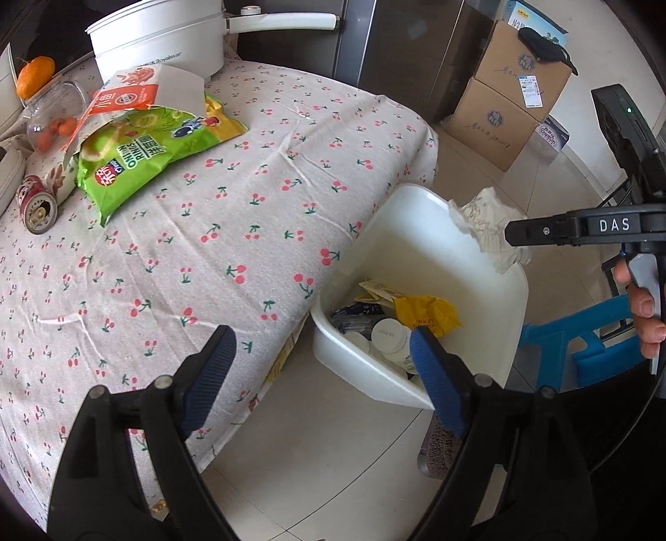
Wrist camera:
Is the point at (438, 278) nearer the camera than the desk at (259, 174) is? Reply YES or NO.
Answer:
NO
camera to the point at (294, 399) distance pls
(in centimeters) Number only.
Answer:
39.7
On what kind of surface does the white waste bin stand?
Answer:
The bin stands on a pale tiled floor.
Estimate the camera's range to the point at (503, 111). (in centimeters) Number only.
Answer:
66.7
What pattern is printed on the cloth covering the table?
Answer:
Small red cherries
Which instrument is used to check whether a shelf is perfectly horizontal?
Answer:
A spirit level
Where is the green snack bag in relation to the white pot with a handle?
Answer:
The green snack bag lies in front of the white pot.
